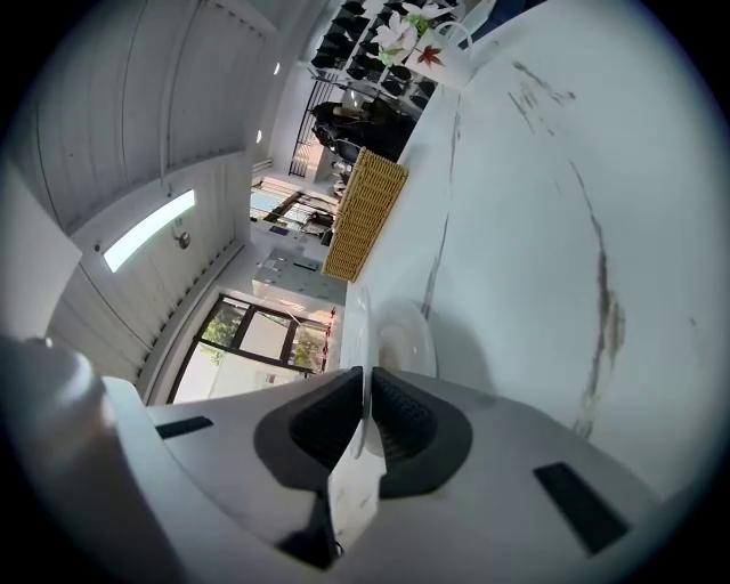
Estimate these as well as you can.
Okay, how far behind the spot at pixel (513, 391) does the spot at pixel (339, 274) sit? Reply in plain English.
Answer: The front-to-back separation from the spot at pixel (513, 391) back to the spot at pixel (339, 274) is 38.8 cm.
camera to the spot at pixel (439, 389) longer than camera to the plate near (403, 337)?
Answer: no
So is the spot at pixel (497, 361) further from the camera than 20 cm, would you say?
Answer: no
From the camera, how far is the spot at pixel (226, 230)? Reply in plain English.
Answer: In camera coordinates, the spot at pixel (226, 230) has a depth of 267.3 cm.
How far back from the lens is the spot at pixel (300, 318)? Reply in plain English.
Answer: The depth of the spot at pixel (300, 318) is 299.1 cm.
